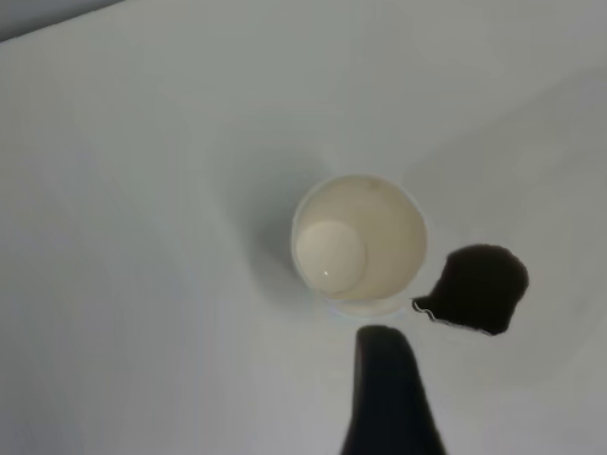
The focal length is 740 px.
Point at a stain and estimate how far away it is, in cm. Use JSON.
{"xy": [481, 287], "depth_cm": 59.8}
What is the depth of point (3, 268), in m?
0.574
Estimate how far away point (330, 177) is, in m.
0.608
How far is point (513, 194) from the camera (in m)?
0.616
